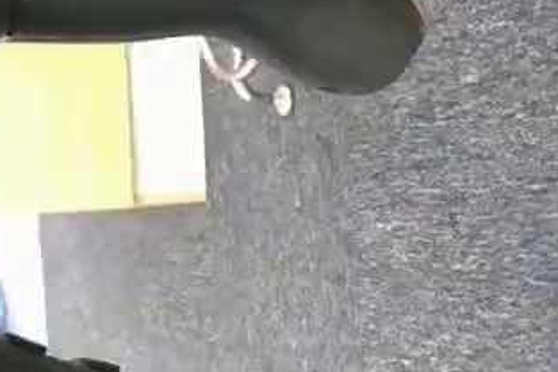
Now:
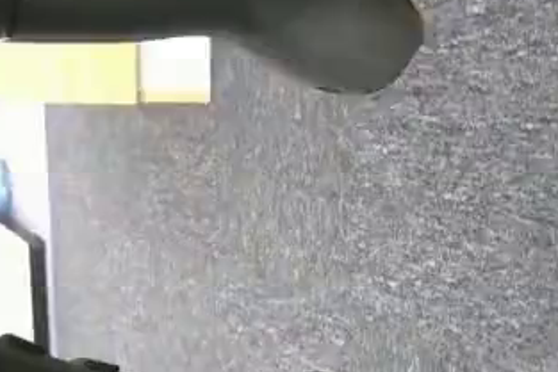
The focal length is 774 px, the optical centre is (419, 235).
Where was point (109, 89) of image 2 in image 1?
[105, 194]
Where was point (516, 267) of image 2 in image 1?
[534, 331]
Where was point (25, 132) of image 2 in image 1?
[20, 251]
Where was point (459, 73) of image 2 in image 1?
[458, 143]
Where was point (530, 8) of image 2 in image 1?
[525, 71]
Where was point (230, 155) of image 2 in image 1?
[230, 250]
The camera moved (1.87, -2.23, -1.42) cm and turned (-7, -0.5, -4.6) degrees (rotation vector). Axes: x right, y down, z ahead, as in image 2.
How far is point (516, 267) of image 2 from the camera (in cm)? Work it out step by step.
Match in image 1: (534, 331)
Lens distortion: small
Corrected for the turn = (534, 331) rotated by (7, 0.5, 4.6) degrees = (536, 245)
Disparity in y = 245 - 267 = -22 px
Pixels from centre = 245 - 235 = 10 px
Depth = (focal length * move down - pixels from centre * move ahead) / disparity = (774 * (-2.23) - 10 * (-1.42)) / (-22) = (-1726.02 - (-14.2)) / (-22) = -1711.82 / (-22) = 77.8 cm
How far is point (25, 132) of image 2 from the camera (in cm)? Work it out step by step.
Match in image 1: (20, 251)
Lens distortion: small
Corrected for the turn = (20, 251) rotated by (7, 0.5, 4.6) degrees = (29, 124)
Disparity in y = 124 - 132 = -8 px, too small to triangulate
Depth by eye ≈ 225.0 cm
